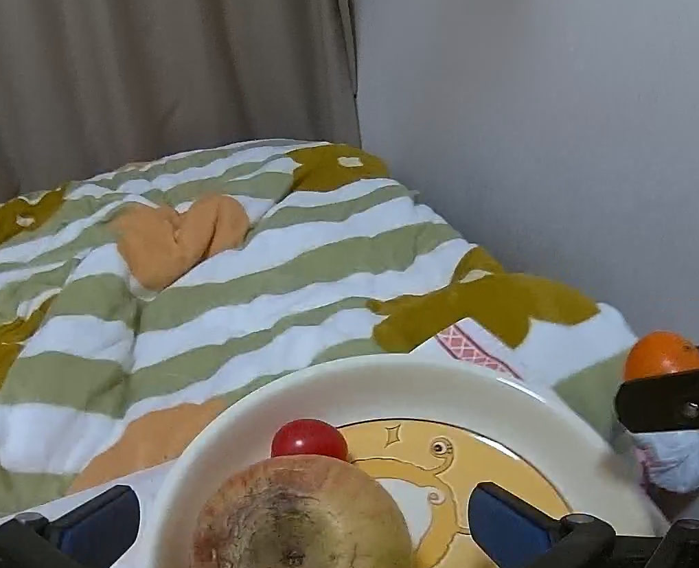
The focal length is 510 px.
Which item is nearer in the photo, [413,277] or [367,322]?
[367,322]

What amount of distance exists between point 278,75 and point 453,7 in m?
0.580

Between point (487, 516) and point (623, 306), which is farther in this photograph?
point (623, 306)

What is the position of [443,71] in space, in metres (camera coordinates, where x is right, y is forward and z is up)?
(0.184, 0.925, 0.416)

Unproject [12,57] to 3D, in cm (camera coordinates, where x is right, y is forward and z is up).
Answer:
(-74.9, 92.2, 57.0)

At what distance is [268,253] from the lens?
2.432 feet

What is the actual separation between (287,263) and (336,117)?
2.269 ft

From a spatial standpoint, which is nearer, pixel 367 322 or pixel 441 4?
pixel 367 322

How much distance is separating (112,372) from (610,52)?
0.756 m

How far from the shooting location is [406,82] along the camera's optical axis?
1.041m

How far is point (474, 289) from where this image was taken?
50.3 cm

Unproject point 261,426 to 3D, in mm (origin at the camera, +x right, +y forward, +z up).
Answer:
(-39, 220, -63)

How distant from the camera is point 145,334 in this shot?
24.41 inches

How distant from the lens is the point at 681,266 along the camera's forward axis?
0.587 meters

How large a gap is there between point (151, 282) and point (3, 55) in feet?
2.591

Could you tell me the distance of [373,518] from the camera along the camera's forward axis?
0.475 ft

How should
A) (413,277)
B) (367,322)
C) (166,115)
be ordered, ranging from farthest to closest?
(166,115), (413,277), (367,322)

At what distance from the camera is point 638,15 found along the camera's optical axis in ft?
1.711

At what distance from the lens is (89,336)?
54.4 centimetres

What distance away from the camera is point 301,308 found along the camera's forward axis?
2.051ft

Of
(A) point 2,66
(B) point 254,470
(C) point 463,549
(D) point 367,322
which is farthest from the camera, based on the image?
(A) point 2,66

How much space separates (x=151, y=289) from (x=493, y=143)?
24.38 inches

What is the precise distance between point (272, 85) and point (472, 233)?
67.2 centimetres
